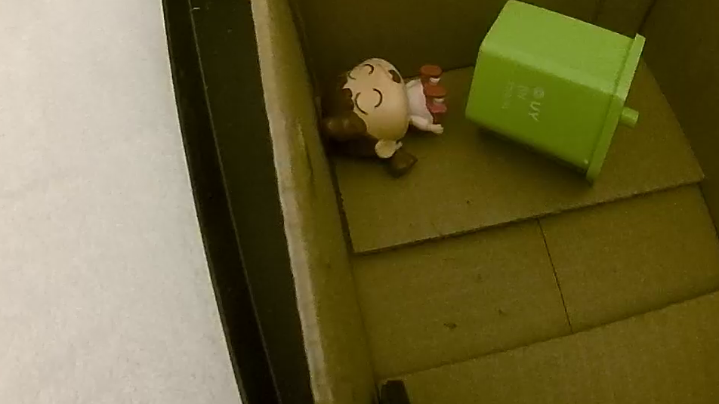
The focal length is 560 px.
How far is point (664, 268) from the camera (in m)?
0.186
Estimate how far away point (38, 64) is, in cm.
25.2
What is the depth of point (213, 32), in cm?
24.5
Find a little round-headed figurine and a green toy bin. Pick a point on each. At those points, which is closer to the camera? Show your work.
Little round-headed figurine: at (371, 109), depth ≈ 18.5 cm
Green toy bin: at (551, 78), depth ≈ 16.0 cm
Depths: 16.0 < 18.5
Closer to the camera: green toy bin
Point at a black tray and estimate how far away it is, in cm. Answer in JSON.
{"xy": [207, 13], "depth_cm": 24.9}
